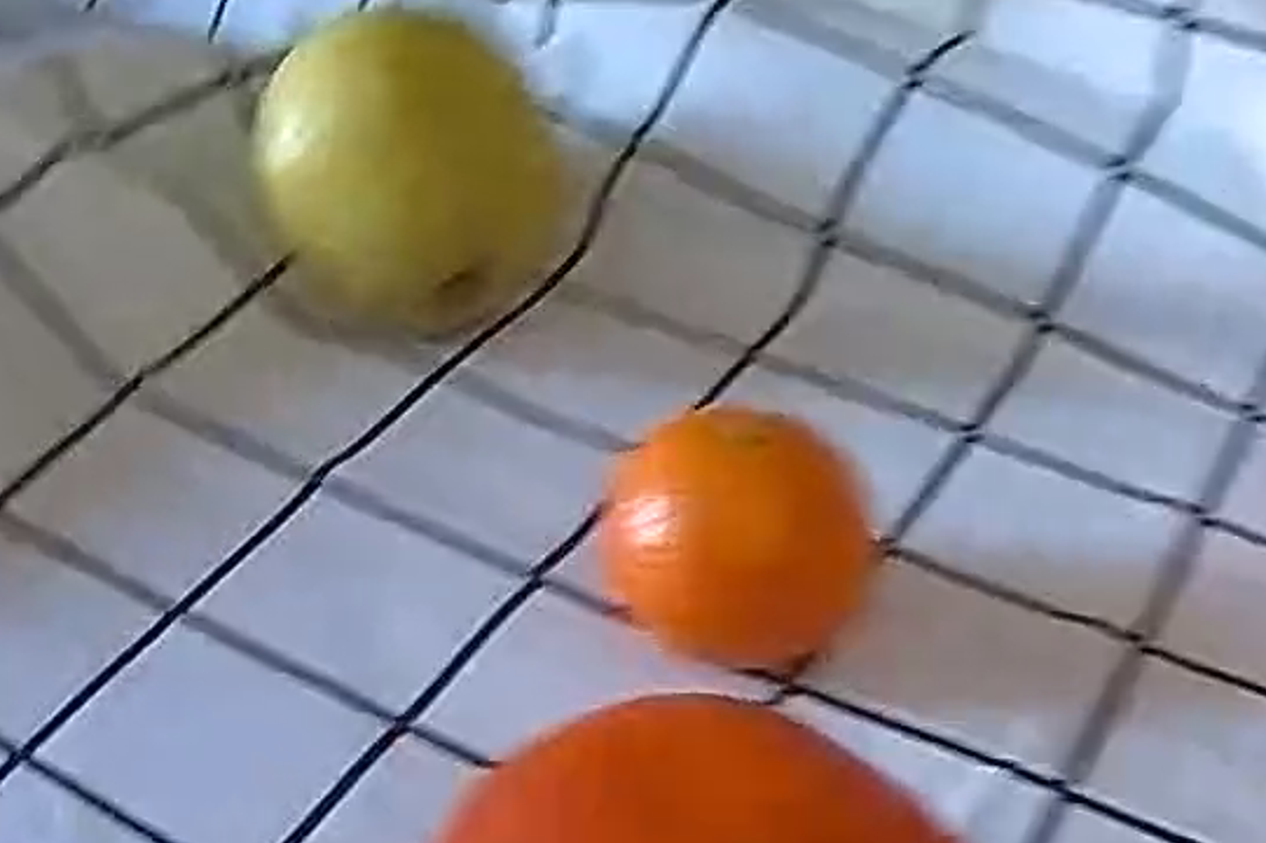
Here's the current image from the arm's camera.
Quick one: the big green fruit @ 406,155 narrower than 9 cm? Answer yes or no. yes
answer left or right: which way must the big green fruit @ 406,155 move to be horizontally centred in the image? right
